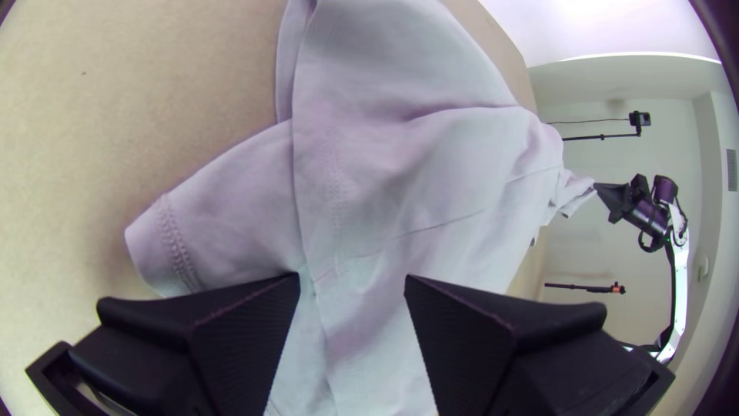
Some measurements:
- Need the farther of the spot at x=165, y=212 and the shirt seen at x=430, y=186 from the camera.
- the shirt seen at x=430, y=186
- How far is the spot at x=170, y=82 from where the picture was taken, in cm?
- about 7.6 cm
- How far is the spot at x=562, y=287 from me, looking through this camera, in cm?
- about 136.9 cm
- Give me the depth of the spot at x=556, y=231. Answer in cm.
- about 144.7 cm
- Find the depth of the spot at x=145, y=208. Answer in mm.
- about 74 mm
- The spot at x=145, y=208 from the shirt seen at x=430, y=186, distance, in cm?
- about 13.0 cm
